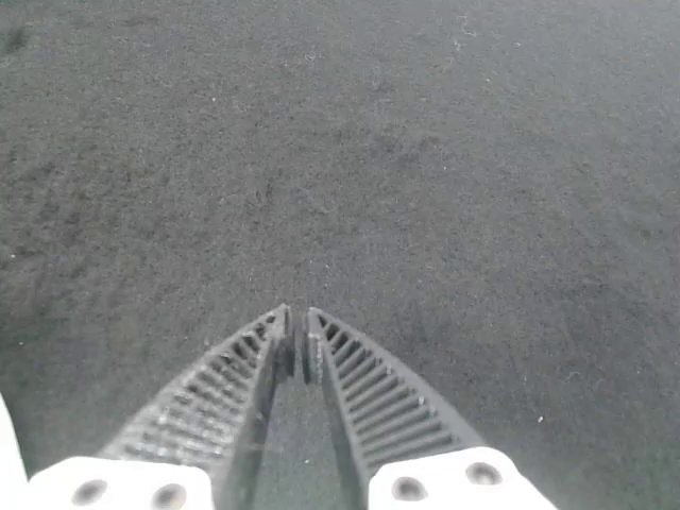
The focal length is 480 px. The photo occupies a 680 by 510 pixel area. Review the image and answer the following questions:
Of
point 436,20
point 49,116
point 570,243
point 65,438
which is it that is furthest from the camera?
point 436,20

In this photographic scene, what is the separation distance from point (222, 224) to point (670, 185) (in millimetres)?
213

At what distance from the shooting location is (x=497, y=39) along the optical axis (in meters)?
0.278

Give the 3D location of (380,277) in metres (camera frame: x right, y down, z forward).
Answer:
(0.019, 0.012, 0.200)

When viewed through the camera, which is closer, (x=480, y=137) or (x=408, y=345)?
(x=408, y=345)

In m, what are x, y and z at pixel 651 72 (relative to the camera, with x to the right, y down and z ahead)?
(0.180, -0.100, 0.274)

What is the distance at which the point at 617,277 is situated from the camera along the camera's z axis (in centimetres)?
20.8

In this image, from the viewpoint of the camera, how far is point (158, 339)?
0.600ft

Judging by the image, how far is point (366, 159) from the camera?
0.230m

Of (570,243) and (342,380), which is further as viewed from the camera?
(570,243)

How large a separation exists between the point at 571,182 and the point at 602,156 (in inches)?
1.04

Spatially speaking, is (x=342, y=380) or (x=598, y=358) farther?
(x=598, y=358)

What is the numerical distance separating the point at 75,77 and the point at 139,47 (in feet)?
0.120

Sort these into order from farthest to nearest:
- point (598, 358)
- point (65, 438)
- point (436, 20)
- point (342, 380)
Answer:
point (436, 20) → point (598, 358) → point (65, 438) → point (342, 380)

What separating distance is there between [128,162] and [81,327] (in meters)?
0.081

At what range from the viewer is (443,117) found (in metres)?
0.247

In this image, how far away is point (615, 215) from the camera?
0.224m

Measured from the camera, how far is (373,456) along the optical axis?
0.087 meters

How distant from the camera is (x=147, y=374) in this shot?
0.177 meters

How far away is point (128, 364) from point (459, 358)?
0.124 metres

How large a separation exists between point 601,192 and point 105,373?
228 millimetres

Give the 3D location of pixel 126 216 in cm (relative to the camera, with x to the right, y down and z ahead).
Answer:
(-9.0, -1.4, 21.0)

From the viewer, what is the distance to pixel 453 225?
0.215 metres
